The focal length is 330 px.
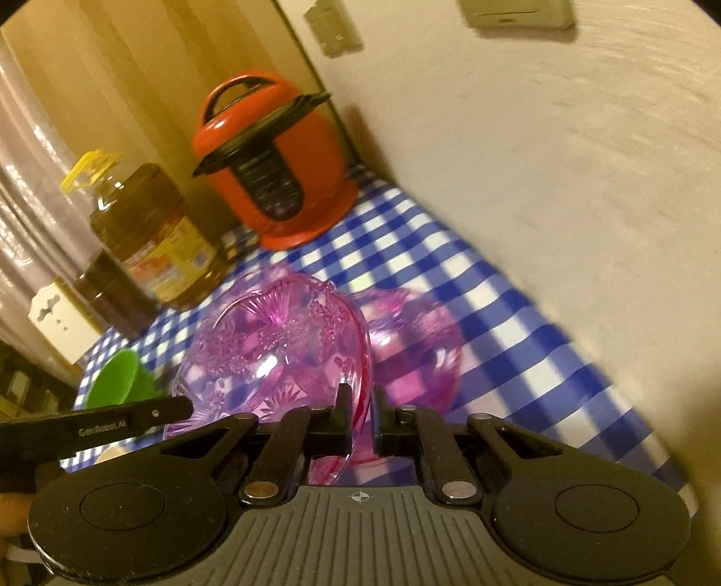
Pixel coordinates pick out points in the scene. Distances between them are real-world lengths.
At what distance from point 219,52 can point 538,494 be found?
73.7 centimetres

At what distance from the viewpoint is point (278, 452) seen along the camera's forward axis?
7.1 cm

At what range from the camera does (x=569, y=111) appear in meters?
0.134

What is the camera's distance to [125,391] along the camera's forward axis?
0.469 metres

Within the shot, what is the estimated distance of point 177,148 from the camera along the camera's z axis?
55.4 cm

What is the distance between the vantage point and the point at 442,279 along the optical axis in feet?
1.218

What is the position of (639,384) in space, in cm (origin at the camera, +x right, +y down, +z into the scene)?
(21.2, 5.5, 18.5)

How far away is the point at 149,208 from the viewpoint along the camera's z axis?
462 mm

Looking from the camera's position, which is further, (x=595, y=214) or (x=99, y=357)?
(x=99, y=357)

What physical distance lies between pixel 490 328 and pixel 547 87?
0.222 m

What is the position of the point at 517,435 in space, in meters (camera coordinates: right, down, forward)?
(0.041, 0.032, 0.077)

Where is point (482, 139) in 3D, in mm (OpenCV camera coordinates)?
(102, -141, 238)

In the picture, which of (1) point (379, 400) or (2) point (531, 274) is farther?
(2) point (531, 274)

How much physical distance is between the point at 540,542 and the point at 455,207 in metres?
0.389

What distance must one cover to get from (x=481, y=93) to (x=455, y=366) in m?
0.229

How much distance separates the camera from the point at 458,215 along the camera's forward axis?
0.387 meters

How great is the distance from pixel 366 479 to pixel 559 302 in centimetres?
22.8

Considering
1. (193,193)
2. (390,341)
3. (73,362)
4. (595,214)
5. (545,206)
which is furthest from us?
(73,362)

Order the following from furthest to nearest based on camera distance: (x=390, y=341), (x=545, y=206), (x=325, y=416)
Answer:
(x=390, y=341) > (x=545, y=206) > (x=325, y=416)

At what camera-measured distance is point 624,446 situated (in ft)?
0.594

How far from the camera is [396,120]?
381 millimetres

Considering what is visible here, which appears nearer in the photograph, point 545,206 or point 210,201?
point 545,206

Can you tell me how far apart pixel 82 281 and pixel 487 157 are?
72.1 centimetres
